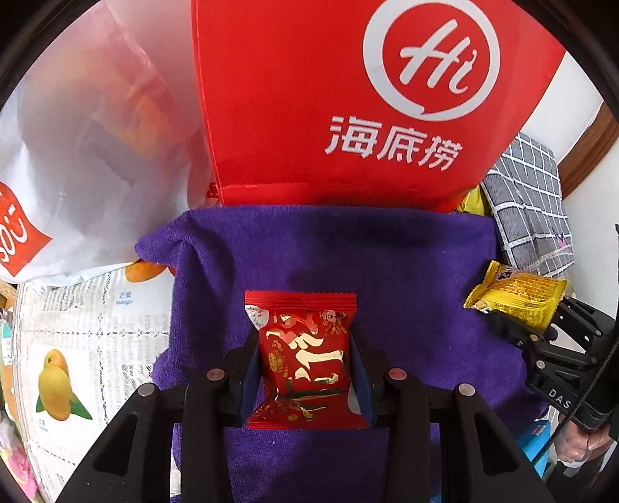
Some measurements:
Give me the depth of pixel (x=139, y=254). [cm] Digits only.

12.9

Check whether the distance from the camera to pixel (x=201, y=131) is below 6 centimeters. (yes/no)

No

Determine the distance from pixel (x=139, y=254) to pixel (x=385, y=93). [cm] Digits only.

17.3

